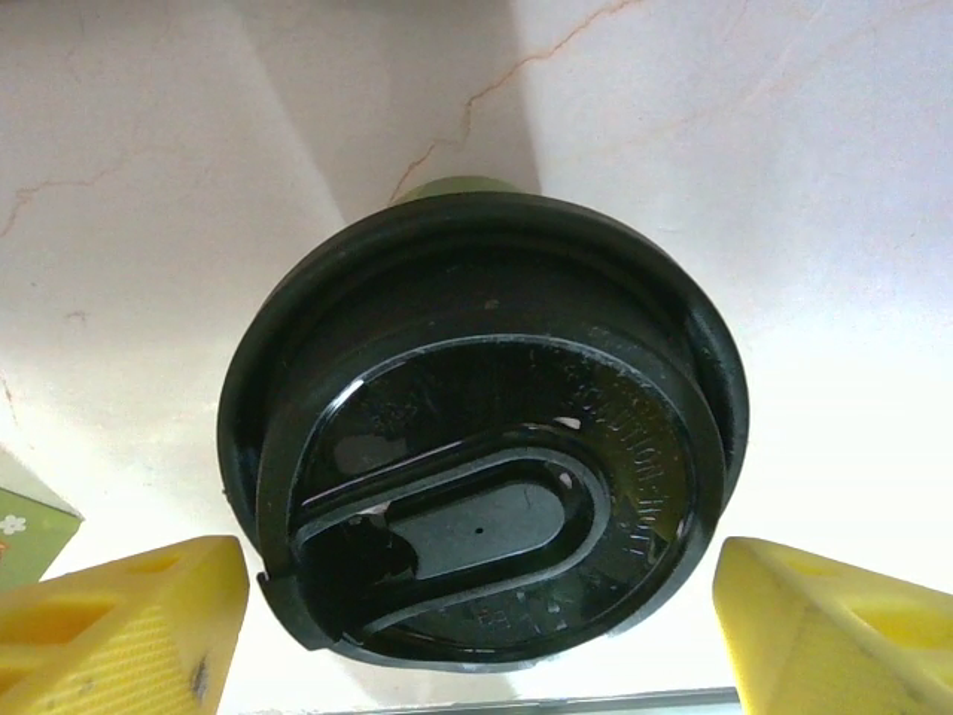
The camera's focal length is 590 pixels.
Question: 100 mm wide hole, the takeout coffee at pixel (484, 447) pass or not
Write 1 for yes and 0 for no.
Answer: 1

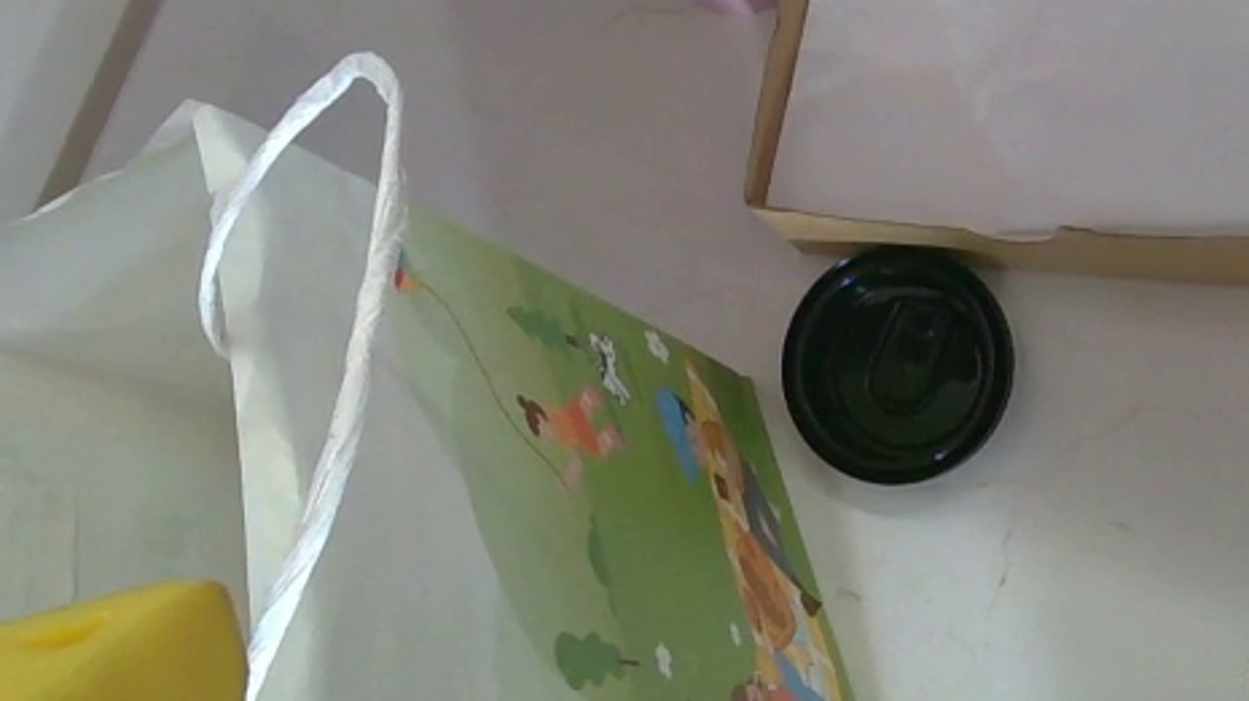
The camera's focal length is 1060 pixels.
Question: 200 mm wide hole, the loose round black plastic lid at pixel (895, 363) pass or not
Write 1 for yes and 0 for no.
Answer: 1

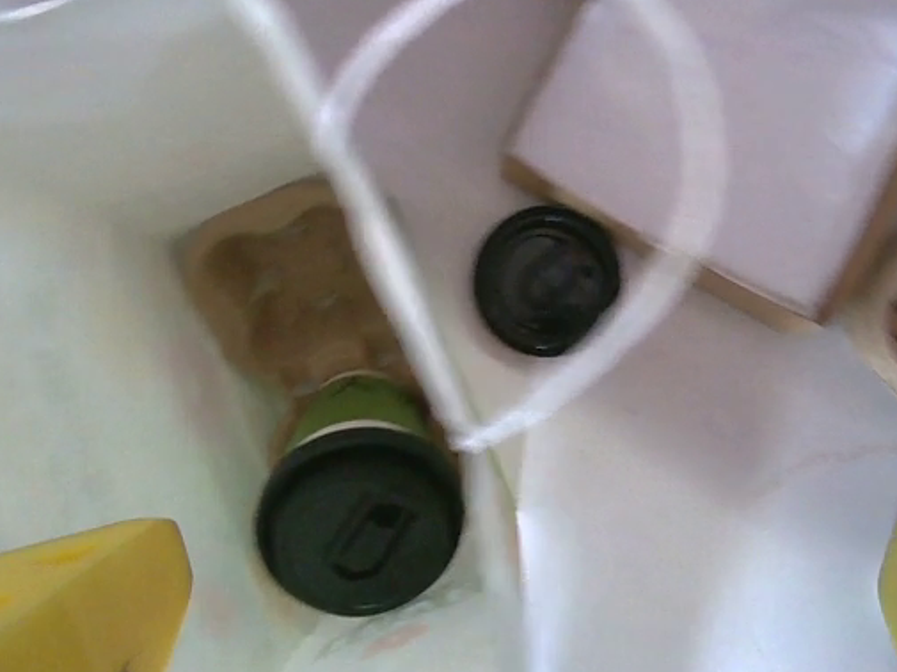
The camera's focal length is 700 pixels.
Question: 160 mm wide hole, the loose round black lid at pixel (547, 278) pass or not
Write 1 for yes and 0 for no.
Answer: 1

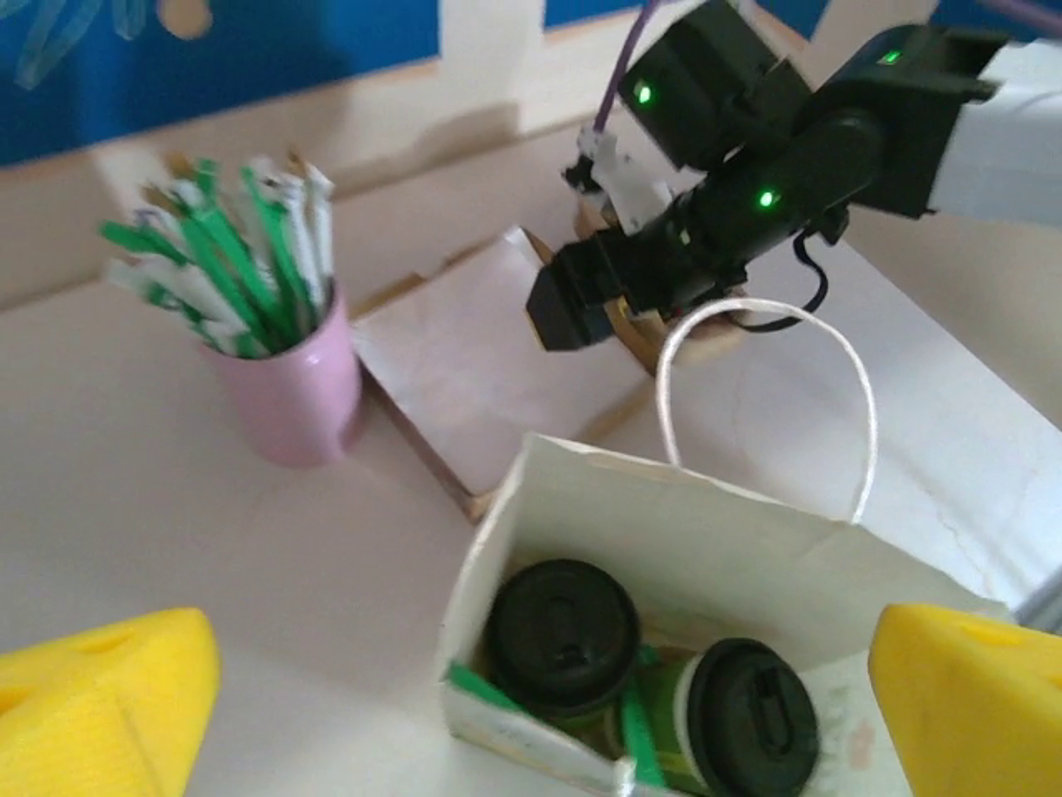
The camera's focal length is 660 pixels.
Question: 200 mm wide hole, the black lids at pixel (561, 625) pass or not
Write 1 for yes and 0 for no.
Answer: 1

